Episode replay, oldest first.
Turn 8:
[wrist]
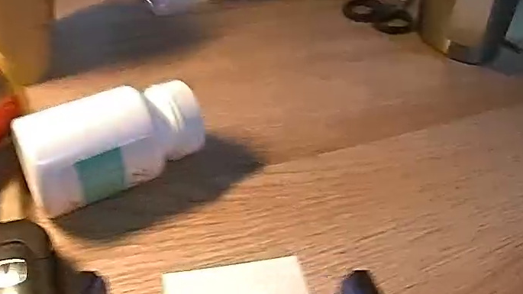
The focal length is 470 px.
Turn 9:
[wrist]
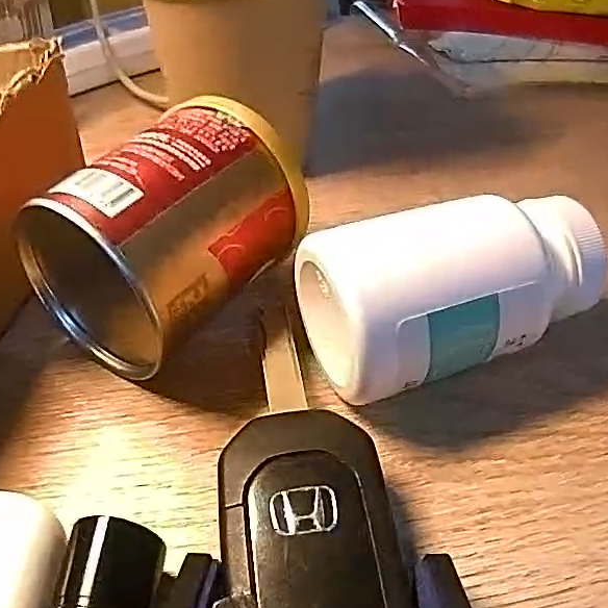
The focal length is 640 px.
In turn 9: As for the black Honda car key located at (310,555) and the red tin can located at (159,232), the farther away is the red tin can.
